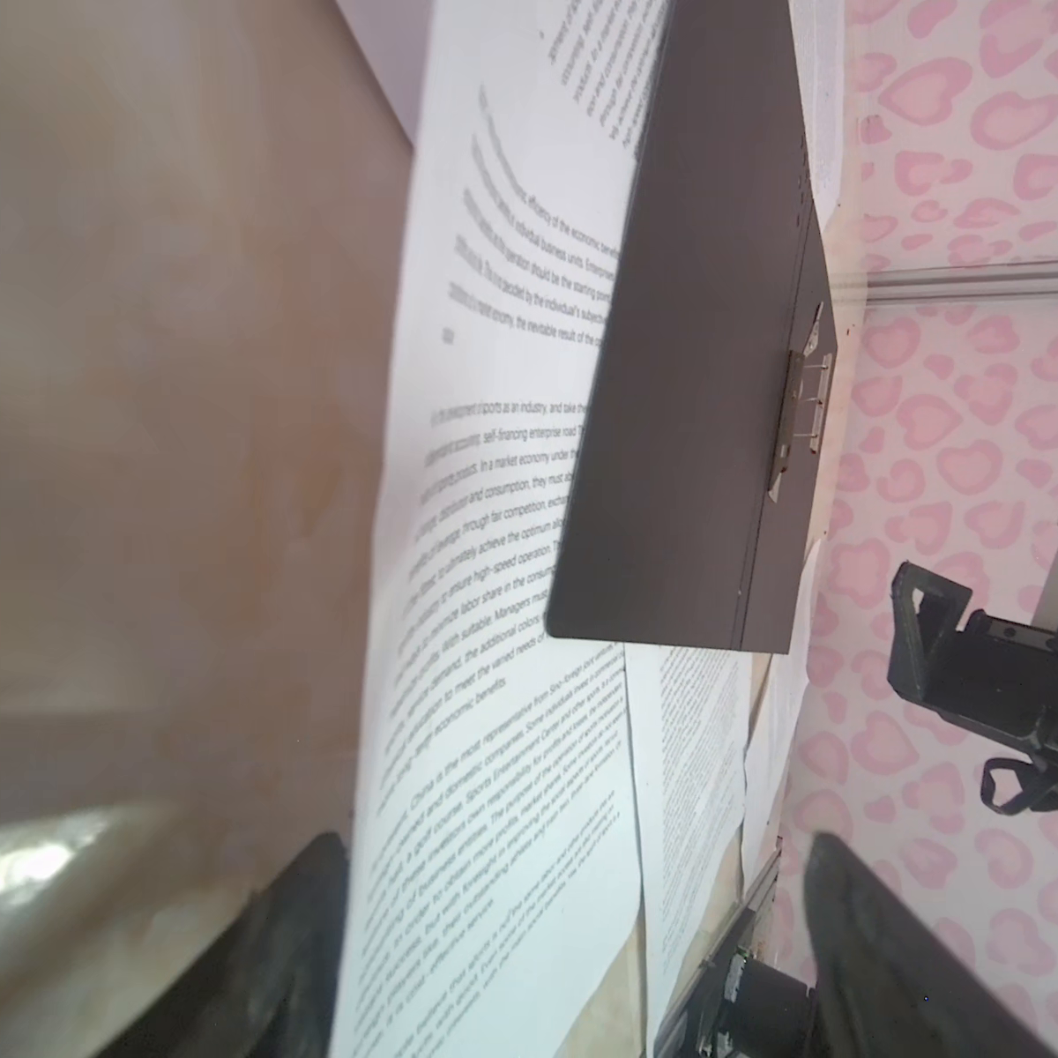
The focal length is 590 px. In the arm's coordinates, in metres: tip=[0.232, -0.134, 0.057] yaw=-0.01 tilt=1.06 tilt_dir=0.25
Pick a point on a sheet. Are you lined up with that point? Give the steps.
Sheet: pixel (496, 872)
Where the gripper would land if lowered vertically: (345, 769)
Gap right in the picture ≈ 0.048 m
Gap up in the picture ≈ -0.061 m
Picture right, in the arm's axes = (cos(yaw), sin(yaw)) = (cos(-0.01), sin(-0.01)) = (1.000, -0.010)
Picture up, in the arm's axes = (-sin(yaw), cos(yaw)) = (0.010, 1.000)
Move = gap right × picture right + gap up × picture up = 0.048 × (1.000, -0.010) + (-0.061) × (0.010, 1.000) = (0.047, -0.061) m
New position = tip + move = (0.232, -0.134) + (0.047, -0.061) = (0.279, -0.195) m
Distance to move = √(0.047² + (-0.061)²) = 0.077 m
Lined up (within 0.02 m)? 0.077 ≥ 0.02, so no
